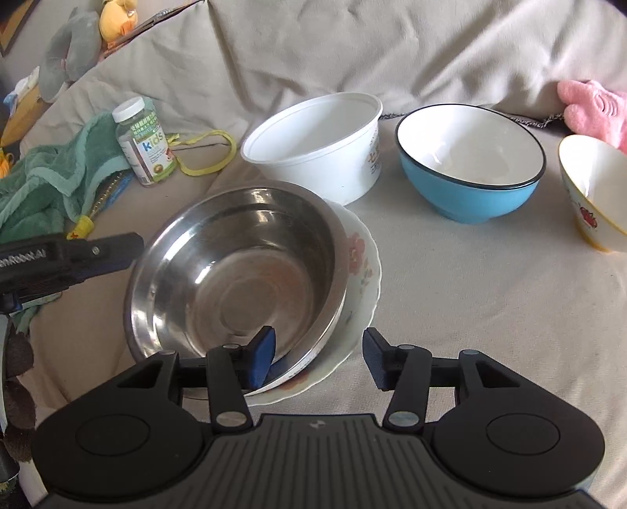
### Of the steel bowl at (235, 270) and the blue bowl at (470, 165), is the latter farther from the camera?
Yes.

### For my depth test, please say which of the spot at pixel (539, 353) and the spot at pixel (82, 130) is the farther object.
spot at pixel (82, 130)

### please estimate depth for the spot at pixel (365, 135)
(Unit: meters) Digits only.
0.231

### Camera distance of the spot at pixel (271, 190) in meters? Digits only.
0.184

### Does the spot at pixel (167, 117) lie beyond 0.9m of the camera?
No.

